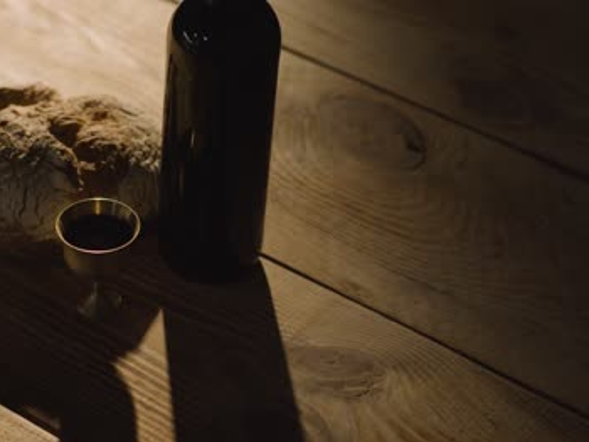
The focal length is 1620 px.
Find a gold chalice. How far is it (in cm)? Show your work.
Pixel: (98, 247)
Edge pixels: (96, 197), (98, 318)
Size in pixels = √((98 − 96)² + (318 − 197)²) = 121 px
Physical size ≈ 8.4 cm
Depth = focal length × physical size ÷ size in pixels = 1620 × 8.4 ÷ 121 = 112.5 cm
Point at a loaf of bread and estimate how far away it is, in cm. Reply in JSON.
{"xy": [39, 162], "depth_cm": 114.0}
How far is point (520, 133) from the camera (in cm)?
133.8
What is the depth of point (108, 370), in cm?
112.9
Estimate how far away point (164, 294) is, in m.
1.180
